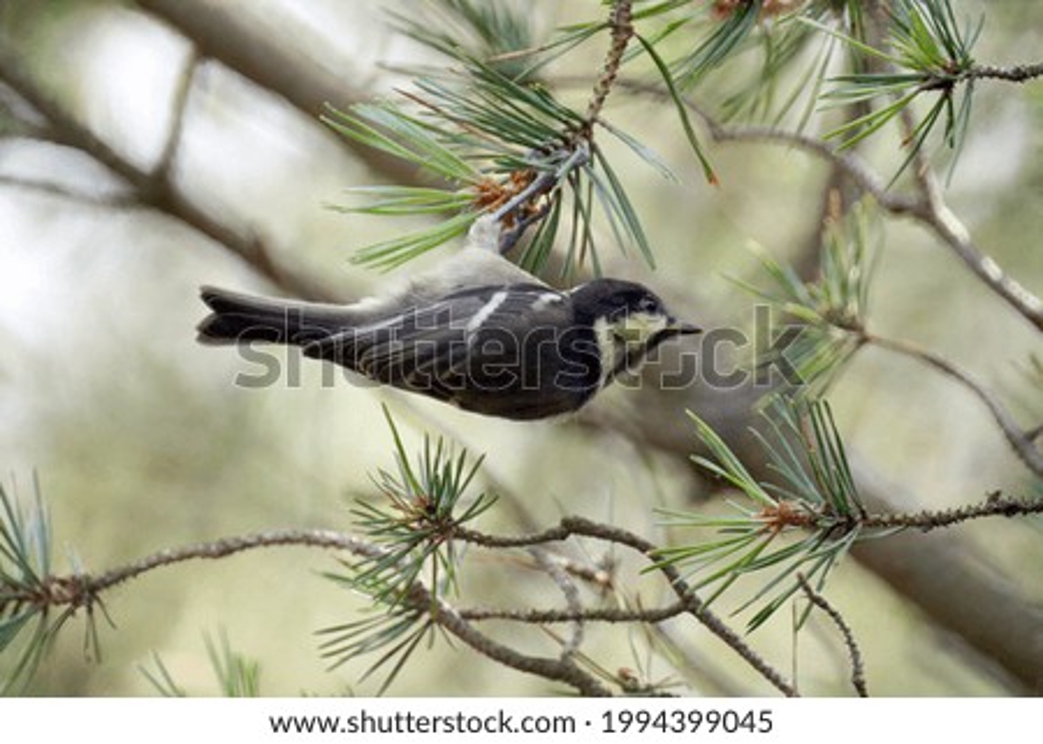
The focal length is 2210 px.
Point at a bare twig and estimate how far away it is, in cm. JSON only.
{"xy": [578, 615], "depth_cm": 48.4}
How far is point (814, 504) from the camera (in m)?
0.441
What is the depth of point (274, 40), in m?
0.703
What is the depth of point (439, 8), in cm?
60.8
